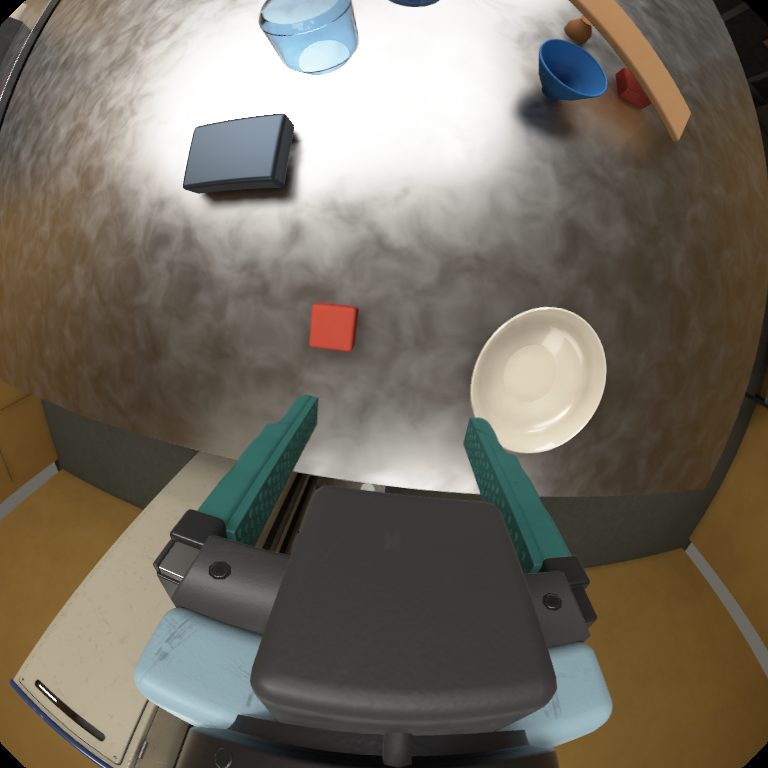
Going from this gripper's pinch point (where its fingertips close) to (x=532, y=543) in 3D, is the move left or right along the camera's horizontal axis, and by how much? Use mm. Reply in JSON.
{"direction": "right", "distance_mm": 39}

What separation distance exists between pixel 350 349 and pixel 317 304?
0.205 ft

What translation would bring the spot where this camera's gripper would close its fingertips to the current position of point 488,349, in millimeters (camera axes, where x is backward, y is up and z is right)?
(-181, 59, 115)

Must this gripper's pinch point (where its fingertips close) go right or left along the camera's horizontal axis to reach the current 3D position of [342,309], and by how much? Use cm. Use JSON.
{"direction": "left", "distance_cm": 5.0}

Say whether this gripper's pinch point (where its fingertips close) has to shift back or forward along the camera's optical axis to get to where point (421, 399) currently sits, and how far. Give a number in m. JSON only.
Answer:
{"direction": "forward", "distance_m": 0.230}

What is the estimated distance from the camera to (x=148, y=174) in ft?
0.99

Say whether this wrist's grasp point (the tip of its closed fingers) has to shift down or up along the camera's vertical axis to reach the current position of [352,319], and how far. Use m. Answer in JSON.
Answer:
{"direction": "up", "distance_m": 0.090}

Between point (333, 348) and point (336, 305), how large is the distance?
0.05 m

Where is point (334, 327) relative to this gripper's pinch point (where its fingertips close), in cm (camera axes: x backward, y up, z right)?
(-17.4, 8.2, -5.9)

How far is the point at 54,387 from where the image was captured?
1.412 feet

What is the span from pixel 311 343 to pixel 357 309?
65mm

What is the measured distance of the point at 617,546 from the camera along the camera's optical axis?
1.75m

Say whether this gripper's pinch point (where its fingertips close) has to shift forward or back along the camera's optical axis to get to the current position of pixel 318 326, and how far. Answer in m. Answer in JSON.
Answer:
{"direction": "forward", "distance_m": 0.174}

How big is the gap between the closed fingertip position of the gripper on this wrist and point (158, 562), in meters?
0.13

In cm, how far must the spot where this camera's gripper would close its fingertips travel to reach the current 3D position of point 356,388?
23.2

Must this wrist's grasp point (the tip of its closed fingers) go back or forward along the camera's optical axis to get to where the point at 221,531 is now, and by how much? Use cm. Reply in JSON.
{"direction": "back", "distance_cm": 9.9}

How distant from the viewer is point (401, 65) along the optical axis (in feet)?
0.83

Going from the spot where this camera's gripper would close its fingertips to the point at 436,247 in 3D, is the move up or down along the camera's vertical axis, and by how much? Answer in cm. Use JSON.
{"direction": "up", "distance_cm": 17.6}

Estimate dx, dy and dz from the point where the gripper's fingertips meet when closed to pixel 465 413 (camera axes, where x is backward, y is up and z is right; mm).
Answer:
(-233, -18, 101)

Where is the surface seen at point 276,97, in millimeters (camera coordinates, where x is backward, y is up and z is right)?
(-271, 367, -138)
